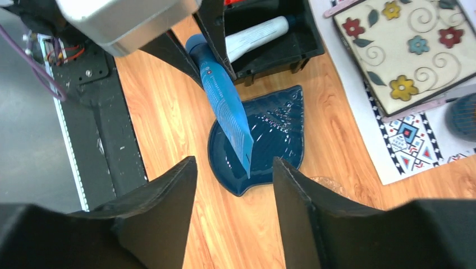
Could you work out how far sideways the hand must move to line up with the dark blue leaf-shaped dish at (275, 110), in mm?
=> 74 millimetres right.
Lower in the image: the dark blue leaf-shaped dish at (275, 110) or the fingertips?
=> The fingertips.
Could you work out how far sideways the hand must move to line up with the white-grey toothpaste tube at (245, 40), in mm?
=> 22 millimetres right.
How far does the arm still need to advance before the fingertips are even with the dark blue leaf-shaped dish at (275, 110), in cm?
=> Approximately 21.8 centimetres.
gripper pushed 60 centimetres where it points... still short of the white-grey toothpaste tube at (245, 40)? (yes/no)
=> No.
